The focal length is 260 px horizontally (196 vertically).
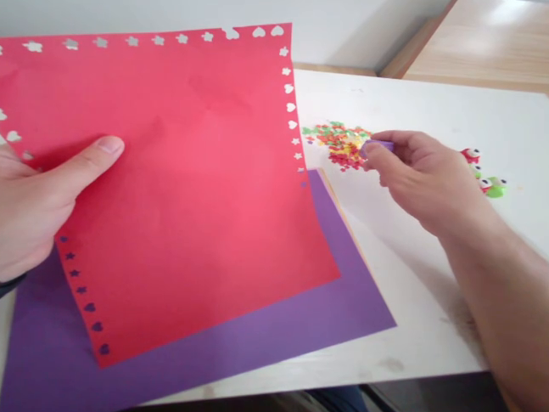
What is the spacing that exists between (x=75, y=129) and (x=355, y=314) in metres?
0.304

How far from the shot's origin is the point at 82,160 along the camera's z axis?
0.155 metres

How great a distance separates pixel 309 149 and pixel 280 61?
168 millimetres

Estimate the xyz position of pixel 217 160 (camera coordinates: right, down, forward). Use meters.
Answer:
(-0.048, -0.051, 0.213)

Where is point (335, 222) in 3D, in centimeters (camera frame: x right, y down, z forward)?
(6.4, 2.0, 30.2)

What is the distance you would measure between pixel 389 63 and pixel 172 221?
3.318ft

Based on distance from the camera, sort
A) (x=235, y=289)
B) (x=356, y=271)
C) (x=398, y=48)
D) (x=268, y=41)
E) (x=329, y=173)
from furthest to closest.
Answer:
(x=398, y=48) → (x=329, y=173) → (x=356, y=271) → (x=235, y=289) → (x=268, y=41)

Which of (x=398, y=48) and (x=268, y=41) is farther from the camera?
(x=398, y=48)

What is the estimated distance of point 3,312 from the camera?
0.655ft

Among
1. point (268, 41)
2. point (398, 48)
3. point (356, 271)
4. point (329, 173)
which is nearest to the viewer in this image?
point (268, 41)

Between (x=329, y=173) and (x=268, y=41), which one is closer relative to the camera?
(x=268, y=41)

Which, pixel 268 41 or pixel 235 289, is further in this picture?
pixel 235 289

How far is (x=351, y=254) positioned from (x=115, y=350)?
8.87 inches

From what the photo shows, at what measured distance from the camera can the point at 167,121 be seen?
18.6 cm

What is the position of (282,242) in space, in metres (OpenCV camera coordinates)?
(0.006, 0.041, 0.252)

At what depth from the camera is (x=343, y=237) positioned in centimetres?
29.9

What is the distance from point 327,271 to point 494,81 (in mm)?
1150

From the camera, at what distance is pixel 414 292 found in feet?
0.961

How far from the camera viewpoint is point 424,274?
30.5 centimetres

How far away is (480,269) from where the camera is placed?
0.785 ft

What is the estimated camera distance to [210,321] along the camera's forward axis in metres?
0.236

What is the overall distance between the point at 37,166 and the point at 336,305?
0.281m

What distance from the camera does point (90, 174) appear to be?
6.40 inches
